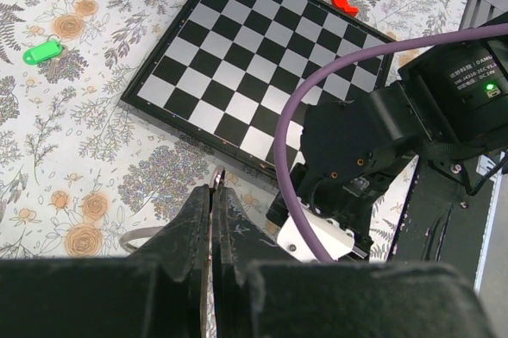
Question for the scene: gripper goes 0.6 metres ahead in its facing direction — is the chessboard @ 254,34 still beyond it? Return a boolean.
false

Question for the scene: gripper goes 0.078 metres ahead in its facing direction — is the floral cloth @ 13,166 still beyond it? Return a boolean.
true

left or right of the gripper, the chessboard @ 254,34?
right

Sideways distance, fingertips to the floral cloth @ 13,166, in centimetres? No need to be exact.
23 centimetres to the left

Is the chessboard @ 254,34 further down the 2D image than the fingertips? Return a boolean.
false

